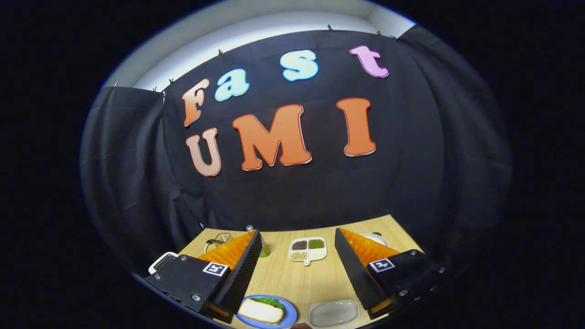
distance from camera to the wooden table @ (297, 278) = 38.0 cm.
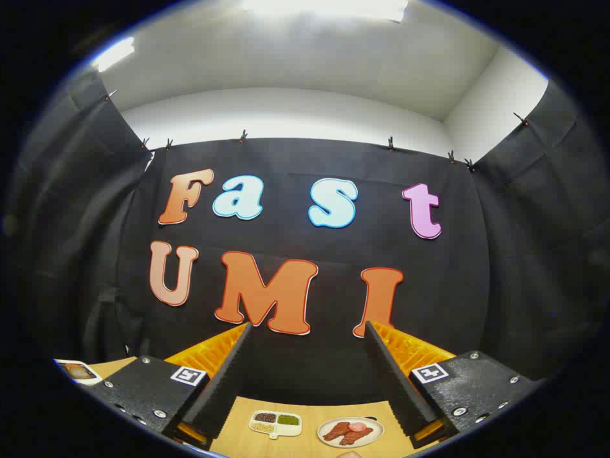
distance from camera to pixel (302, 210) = 78.5 cm.
